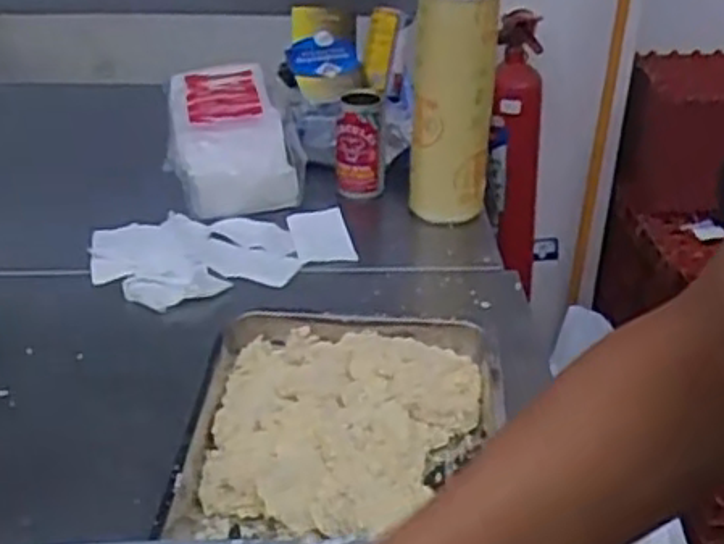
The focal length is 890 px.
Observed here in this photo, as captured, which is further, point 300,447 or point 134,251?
point 134,251

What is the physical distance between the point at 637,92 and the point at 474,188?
2.463 ft

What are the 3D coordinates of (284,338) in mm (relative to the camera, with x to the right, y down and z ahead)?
(-81, 70, 944)

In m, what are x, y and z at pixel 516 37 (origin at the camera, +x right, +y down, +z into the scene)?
(0.278, -0.420, 1.599)

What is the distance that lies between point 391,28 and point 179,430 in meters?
0.880

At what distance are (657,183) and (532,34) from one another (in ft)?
1.295

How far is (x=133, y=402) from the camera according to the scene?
0.906 metres

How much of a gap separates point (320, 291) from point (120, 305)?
0.237m

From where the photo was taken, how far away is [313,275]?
1.117 m

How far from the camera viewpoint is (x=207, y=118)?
1.210m

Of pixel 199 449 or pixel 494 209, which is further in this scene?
pixel 494 209

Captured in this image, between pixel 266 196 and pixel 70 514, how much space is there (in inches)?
22.14

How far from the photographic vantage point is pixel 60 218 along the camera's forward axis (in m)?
1.503

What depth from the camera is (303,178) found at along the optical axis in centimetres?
124.0

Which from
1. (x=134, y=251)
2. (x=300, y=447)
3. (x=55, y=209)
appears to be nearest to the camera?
(x=300, y=447)

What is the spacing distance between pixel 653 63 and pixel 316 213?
907 mm

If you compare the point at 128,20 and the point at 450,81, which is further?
the point at 128,20

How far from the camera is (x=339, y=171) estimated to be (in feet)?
4.261

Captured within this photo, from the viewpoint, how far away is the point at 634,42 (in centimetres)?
171.5

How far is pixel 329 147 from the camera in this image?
1.315m

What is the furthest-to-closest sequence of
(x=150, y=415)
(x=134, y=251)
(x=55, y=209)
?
(x=55, y=209), (x=134, y=251), (x=150, y=415)

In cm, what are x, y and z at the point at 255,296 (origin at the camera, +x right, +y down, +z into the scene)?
(-12.8, 2.9, 107.9)

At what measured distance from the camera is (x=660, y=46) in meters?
1.759
